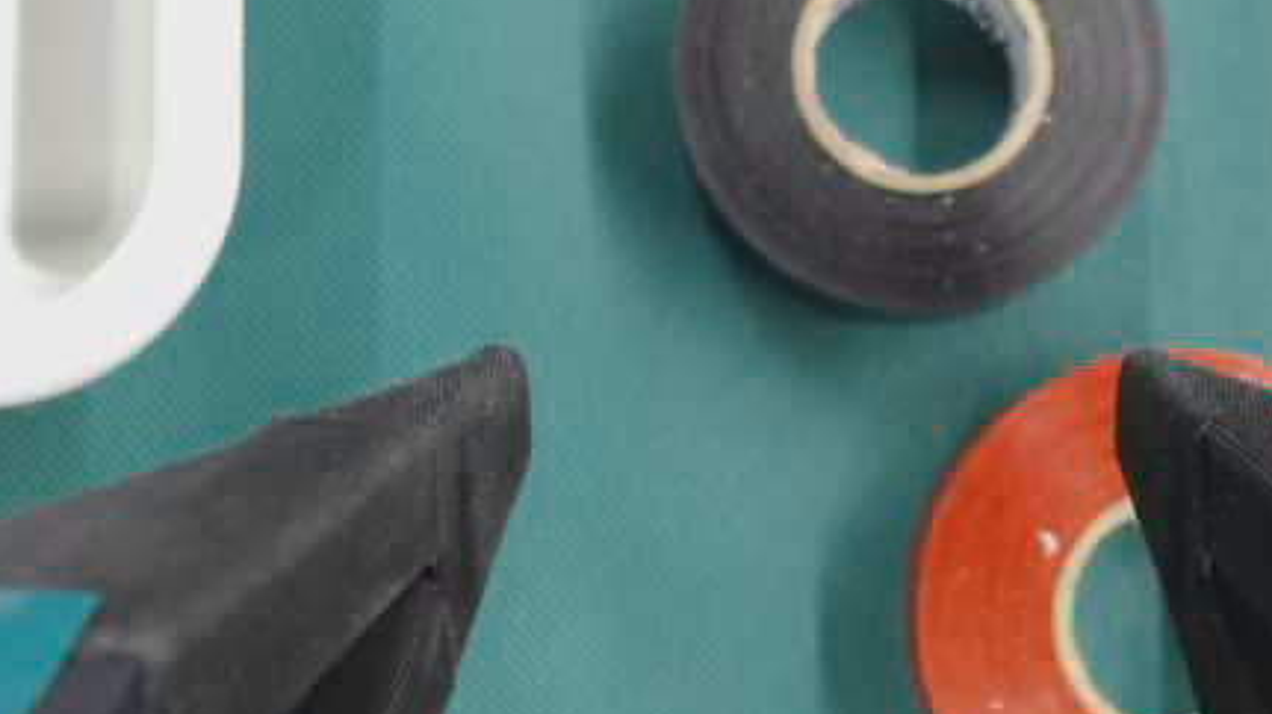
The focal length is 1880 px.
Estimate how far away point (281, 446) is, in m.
0.131
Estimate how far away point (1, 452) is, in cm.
26.6
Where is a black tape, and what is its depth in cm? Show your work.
Position in the image: (886, 249)
Endpoints: (674, 70), (1161, 70)
Apparent size = 1161 - 674 = 487 px
True size: about 6.8 cm
Depth = focal length * true size / apparent size = 1880 * 6.8 / 487 = 26.3 cm
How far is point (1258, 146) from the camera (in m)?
0.284
